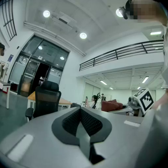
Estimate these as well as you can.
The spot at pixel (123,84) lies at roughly 4.2 meters from the camera.
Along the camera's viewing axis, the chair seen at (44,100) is 0.7 meters out.
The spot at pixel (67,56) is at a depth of 3.9 meters.
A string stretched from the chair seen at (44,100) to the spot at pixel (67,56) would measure 4.3 meters.
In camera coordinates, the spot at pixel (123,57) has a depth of 1.9 meters.
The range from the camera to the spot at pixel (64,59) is 3.8 meters.
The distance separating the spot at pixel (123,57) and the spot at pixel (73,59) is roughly 3.6 meters.
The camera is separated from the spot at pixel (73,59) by 4.0 meters.
